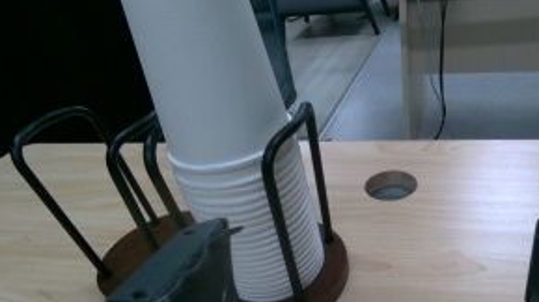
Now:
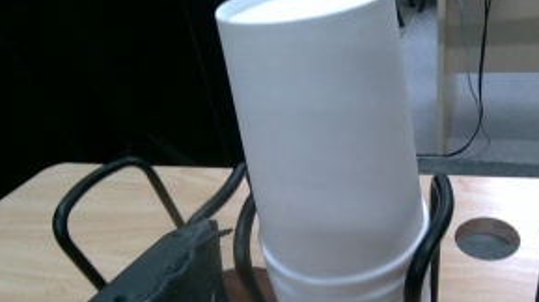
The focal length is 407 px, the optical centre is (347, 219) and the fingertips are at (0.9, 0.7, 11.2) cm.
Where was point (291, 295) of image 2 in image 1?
[189, 186]
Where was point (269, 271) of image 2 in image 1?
[173, 172]
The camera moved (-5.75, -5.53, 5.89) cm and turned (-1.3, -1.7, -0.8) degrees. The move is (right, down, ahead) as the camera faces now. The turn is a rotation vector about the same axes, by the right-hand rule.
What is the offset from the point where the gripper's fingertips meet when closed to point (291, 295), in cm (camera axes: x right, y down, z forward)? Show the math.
Match in image 1: (189, 186)
Lens distortion: small
Corrected for the turn = (189, 186) rotated by (1.3, 1.7, 0.8) degrees = (203, 175)
Parallax in y = 175 - 295 = -120 px
Pixels from centre = 175 - 219 = -44 px
Depth = (focal length * move down - pixels from centre * move ahead) / parallax = (407 * (-5.53) - (-44) * 5.89) / (-120) = (-2250.71 - (-259.16)) / (-120) = -1991.55 / (-120) = 16.6 cm
Right of the camera = (x - centre x) * depth / focal length = (291 - 347) * 16.6 / 407 = -2.3 cm
Down from the camera = (y - centre y) * depth / focal length = (295 - 219) * 16.6 / 407 = 3.1 cm
Offset = (right, down, depth) - fingertips = (-2.3, 3.1, 16.6) - (0.9, 0.7, 11.2) = (-3.2, 2.4, 5.4) cm
Is that point where the fingertips would close? no
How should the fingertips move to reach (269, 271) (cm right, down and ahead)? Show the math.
Match in image 1: (173, 172)
Lens distortion: small
Corrected for the turn = (173, 172) rotated by (1.3, 1.7, 0.8) degrees = (187, 161)
Parallax in y = 161 - 271 = -110 px
Pixels from centre = 161 - 219 = -58 px
Depth = (focal length * move down - pixels from centre * move ahead) / parallax = (407 * (-5.53) - (-58) * 5.89) / (-110) = (-2250.71 - (-341.62)) / (-110) = -1909.09 / (-110) = 17.4 cm
Right of the camera = (x - centre x) * depth / focal length = (269 - 347) * 17.4 / 407 = -3.3 cm
Down from the camera = (y - centre y) * depth / focal length = (271 - 219) * 17.4 / 407 = 2.2 cm
Offset = (right, down, depth) - fingertips = (-3.3, 2.2, 17.4) - (0.9, 0.7, 11.2) = (-4.2, 1.5, 6.2) cm
Is that point where the fingertips would close? no
